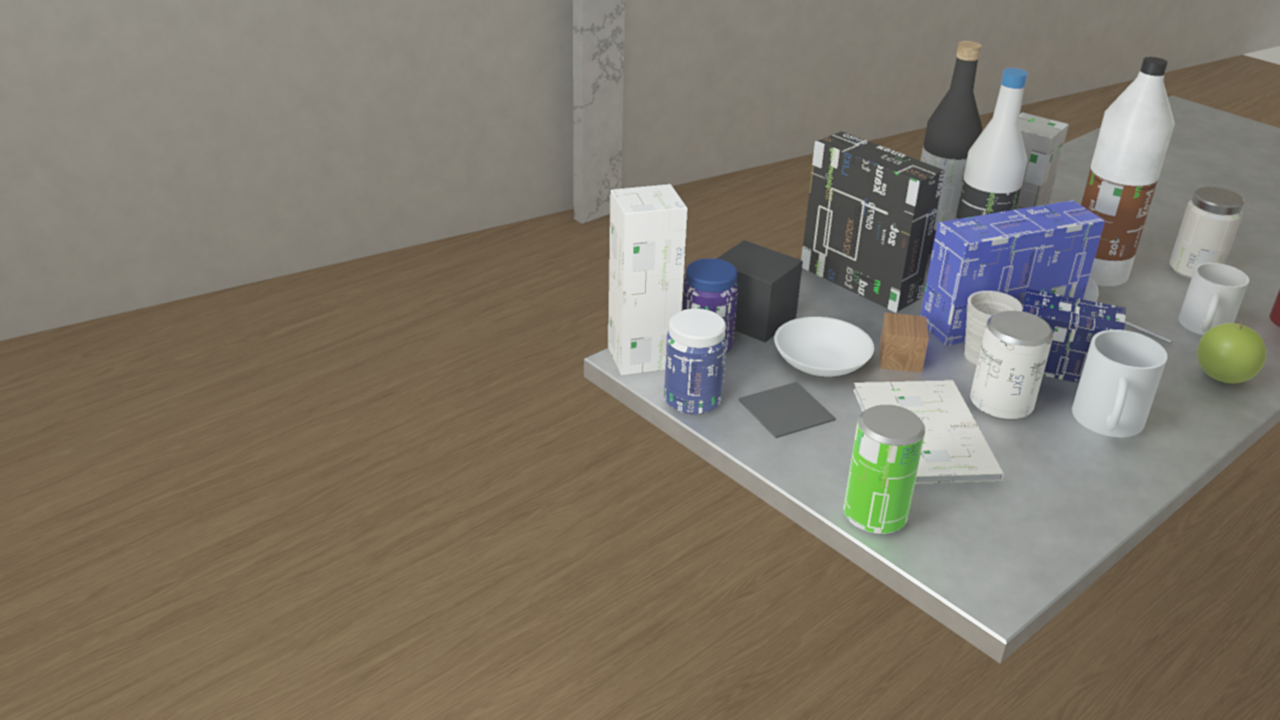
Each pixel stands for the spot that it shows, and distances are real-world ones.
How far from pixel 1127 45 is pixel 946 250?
13.161ft

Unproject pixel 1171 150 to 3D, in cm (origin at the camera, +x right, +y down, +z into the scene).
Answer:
(94.4, -37.2, 205.0)

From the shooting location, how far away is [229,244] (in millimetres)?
3256

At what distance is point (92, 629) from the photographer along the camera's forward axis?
2.23 metres

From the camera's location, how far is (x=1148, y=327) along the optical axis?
5.048 ft

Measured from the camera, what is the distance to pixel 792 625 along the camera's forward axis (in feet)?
7.50

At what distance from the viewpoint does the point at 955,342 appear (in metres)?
1.49

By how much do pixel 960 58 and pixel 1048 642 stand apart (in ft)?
4.10

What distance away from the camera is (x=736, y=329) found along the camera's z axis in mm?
1499

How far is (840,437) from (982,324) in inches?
9.85

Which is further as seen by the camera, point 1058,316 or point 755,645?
point 755,645

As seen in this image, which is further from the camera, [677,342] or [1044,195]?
[1044,195]

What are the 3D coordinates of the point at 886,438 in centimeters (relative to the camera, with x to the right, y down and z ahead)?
(23.8, 7.6, 111.5)

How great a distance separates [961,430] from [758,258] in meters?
0.34

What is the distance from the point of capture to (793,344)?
4.796ft

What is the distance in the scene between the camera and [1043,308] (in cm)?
141.2

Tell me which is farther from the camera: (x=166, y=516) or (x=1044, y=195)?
(x=166, y=516)

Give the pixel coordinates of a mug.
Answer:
(1117, 386)
